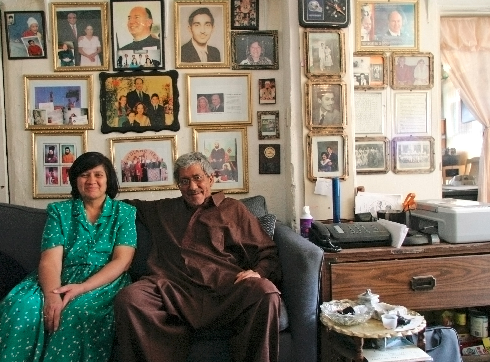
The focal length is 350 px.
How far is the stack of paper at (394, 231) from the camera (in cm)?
158.2
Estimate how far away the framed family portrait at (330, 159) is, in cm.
202.1
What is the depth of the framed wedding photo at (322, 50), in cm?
201.2
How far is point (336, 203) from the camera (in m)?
1.906
